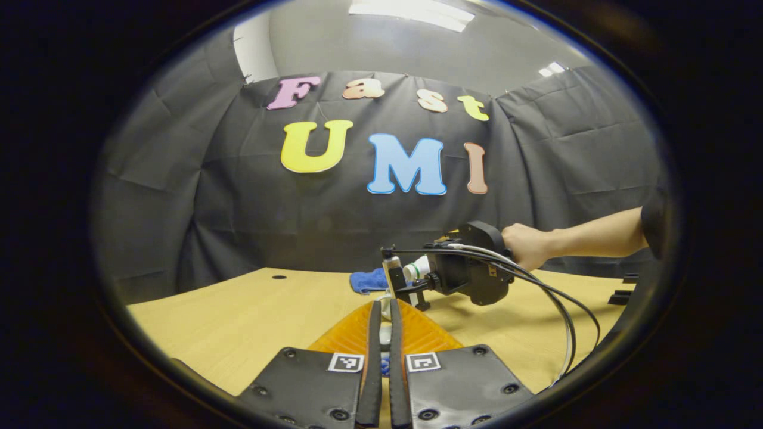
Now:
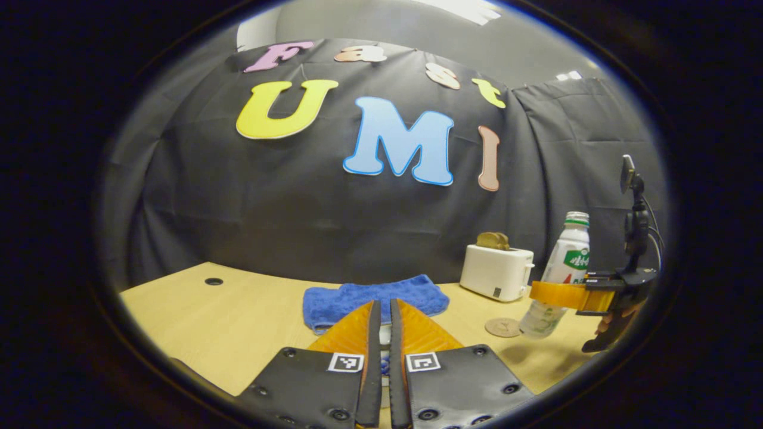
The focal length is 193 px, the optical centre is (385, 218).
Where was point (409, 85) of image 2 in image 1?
[406, 116]
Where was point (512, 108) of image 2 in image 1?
[496, 118]
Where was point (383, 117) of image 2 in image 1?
[390, 149]
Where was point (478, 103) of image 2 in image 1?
[464, 121]
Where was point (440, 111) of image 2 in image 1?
[431, 136]
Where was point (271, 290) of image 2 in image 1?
[325, 278]
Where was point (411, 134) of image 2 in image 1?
[412, 160]
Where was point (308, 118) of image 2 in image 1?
[337, 155]
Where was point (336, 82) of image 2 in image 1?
[351, 122]
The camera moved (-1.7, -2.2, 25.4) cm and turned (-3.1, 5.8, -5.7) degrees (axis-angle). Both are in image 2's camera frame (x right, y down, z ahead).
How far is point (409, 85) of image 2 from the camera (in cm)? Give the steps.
Same point in image 1: (406, 116)
Lens distortion: too large to triangulate
Depth by eye: about 59.8 cm
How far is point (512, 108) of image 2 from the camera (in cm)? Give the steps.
Same point in image 1: (496, 118)
Lens distortion: too large to triangulate
Depth by eye: about 73.6 cm
